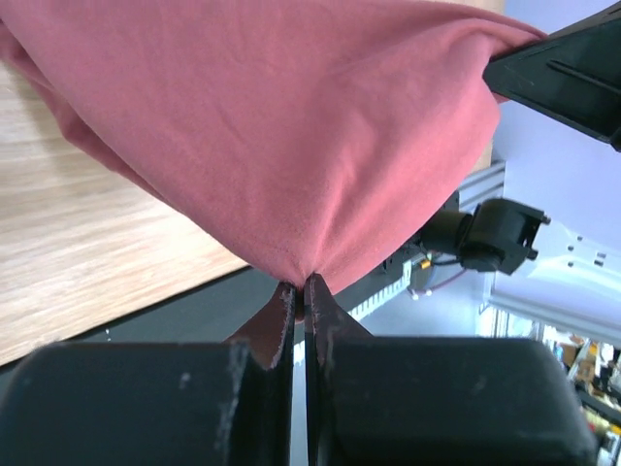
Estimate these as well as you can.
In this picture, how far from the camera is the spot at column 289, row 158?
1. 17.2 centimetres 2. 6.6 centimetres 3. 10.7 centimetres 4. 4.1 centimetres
1. 17.2 centimetres
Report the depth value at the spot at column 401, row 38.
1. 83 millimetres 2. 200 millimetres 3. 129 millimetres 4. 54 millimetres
2. 200 millimetres
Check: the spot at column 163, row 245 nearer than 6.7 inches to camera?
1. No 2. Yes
1. No
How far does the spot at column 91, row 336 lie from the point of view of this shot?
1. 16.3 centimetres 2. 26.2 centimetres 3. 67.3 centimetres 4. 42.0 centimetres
2. 26.2 centimetres
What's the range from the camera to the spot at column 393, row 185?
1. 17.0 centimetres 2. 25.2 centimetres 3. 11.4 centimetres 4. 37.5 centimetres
1. 17.0 centimetres
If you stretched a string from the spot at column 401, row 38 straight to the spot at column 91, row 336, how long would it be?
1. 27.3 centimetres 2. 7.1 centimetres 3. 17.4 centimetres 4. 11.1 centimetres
1. 27.3 centimetres
